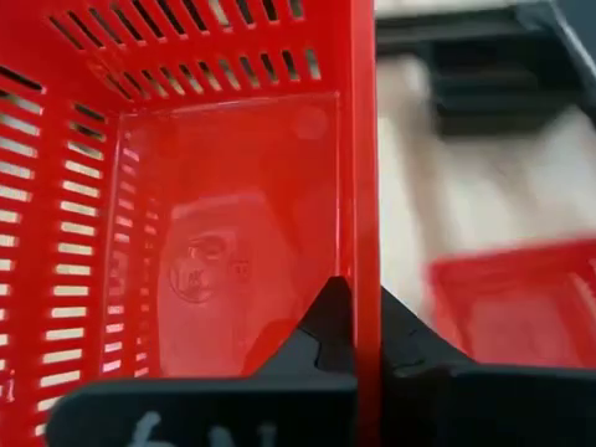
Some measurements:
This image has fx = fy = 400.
I need to know: is the point at x=77, y=36 nearer the camera than the point at x=587, y=103 is? yes
How far would I have to move to get from the point at x=77, y=36 to the point at x=587, y=103 in a straight line (mm)? 527
what's the real distance the point at x=176, y=135 to the point at x=291, y=88
(Unit: mm) 50
Work out how far the point at x=176, y=135 is from the camera's viewpoint. (Unit: mm) 163
camera to the point at x=522, y=188 longer than camera to the point at x=374, y=384? yes
does the point at x=58, y=51 exceed 270 mm in distance from the camera no
Tell me how far into the scene the point at x=291, y=88 sits, measured from the camera. (Unit: mm) 161
